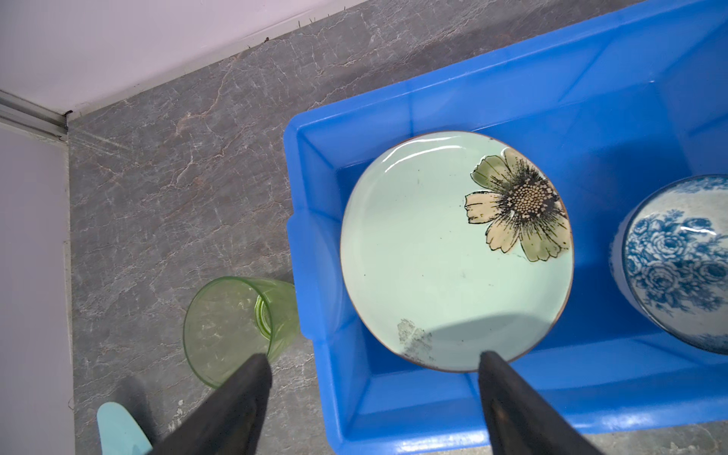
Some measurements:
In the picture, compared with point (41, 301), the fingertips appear lower.
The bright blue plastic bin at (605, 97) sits 13.2 inches from the gripper's fingertips.
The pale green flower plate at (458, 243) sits 6.7 inches from the gripper's fingertips.
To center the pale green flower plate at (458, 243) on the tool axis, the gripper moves 3.4 inches to the right and 1.4 inches down.
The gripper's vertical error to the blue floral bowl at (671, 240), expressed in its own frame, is 0.9 inches down.
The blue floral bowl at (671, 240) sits 11.5 inches from the gripper's fingertips.
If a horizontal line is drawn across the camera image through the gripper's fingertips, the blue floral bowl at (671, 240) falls above it.
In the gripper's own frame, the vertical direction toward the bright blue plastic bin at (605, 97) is up.
